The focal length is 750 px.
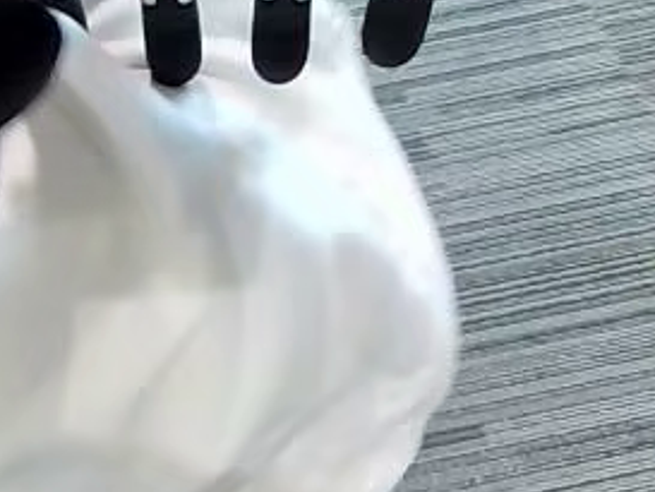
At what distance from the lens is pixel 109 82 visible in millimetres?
154

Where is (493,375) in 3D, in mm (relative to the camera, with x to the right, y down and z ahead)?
(137, 108, 639)

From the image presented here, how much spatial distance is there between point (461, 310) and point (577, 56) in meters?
0.321

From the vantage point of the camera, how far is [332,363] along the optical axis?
0.193 meters

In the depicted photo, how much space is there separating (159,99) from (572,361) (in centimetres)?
55.2

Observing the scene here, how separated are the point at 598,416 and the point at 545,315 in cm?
9.2

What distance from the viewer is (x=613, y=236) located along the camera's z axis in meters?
0.705

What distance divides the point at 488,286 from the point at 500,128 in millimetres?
174

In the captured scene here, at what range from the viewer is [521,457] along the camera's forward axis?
2.002ft

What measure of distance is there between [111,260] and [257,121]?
0.065 metres

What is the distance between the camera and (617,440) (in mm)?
619

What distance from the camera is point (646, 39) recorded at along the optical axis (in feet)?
2.668

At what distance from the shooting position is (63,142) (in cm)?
14.6

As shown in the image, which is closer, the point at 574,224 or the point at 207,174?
the point at 207,174

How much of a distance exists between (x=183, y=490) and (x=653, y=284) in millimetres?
600

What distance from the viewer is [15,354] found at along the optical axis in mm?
150

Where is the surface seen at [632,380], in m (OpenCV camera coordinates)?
(0.250, 0.111, 0.642)

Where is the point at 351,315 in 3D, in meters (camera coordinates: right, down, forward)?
(0.006, 0.018, 0.195)

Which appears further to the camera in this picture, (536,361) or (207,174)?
(536,361)

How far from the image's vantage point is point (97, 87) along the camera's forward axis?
0.496ft
